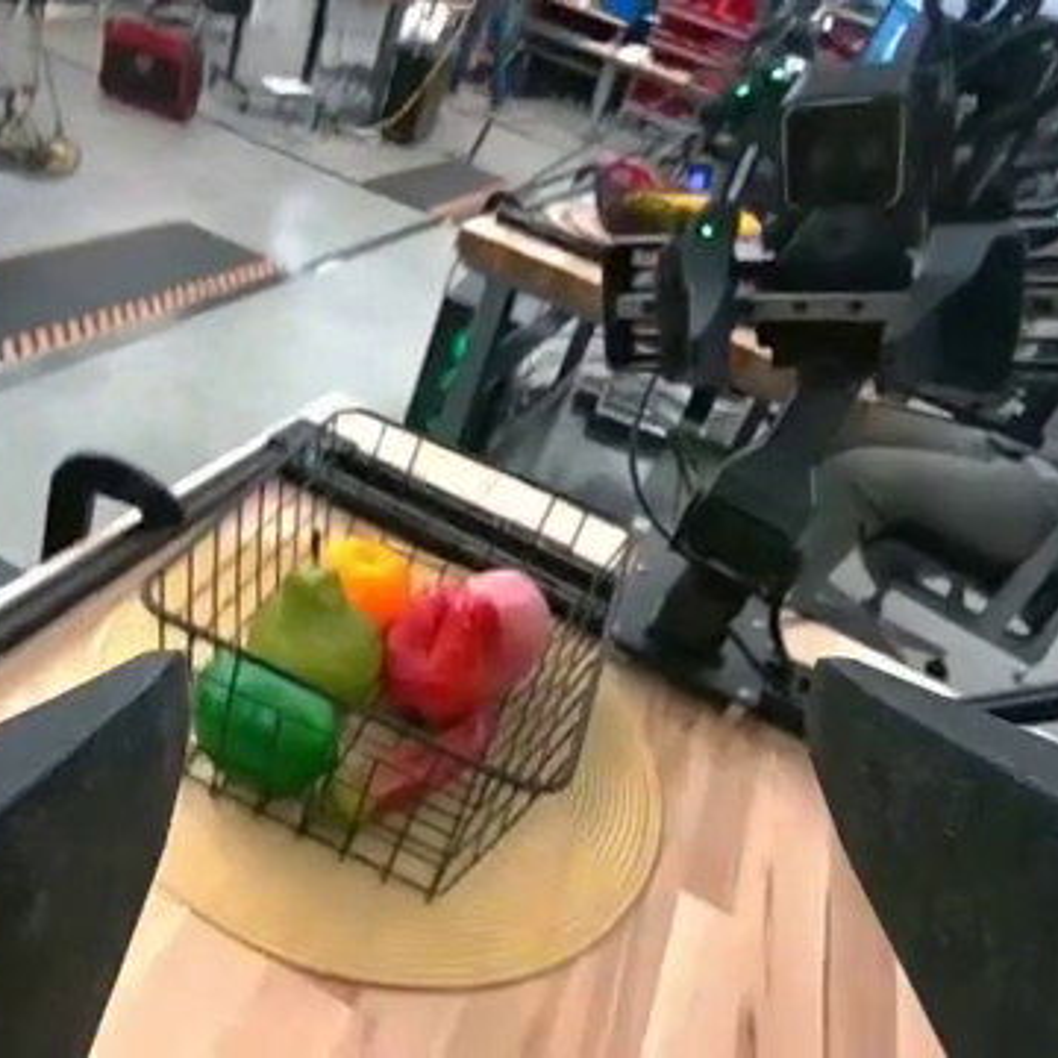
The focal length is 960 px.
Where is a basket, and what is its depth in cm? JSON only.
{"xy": [415, 797], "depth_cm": 54.0}
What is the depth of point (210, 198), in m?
4.026
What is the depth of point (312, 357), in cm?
305.3
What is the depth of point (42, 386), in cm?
244.4
